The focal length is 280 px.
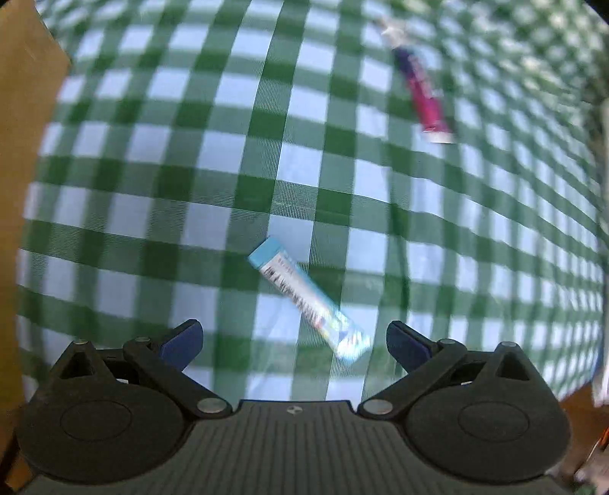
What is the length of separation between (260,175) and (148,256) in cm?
9.3

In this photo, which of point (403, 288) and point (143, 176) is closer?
point (143, 176)

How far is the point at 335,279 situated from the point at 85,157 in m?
0.208

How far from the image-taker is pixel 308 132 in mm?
194

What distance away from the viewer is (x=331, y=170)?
0.641 feet

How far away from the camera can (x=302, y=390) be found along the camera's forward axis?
18.0 cm

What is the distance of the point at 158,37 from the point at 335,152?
19.1cm

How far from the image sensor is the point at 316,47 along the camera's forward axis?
0.198 m

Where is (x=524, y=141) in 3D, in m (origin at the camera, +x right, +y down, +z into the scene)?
(0.284, -0.141, 0.245)

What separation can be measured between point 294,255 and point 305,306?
0.034 metres

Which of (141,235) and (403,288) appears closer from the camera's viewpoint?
(141,235)

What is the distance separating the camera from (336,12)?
0.203 metres

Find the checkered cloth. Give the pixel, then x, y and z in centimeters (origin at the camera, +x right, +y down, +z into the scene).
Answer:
(152, 190), at (-9.7, -4.3, 17.1)

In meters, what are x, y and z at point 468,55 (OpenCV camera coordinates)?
(0.210, -0.243, 0.233)

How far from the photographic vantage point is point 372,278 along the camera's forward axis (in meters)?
0.195

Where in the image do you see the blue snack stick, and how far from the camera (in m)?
[308, 299], 0.185 m

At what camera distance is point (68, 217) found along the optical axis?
0.156 m

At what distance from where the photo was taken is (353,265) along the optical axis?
193 mm

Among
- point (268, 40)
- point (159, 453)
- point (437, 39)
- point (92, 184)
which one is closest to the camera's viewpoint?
point (159, 453)
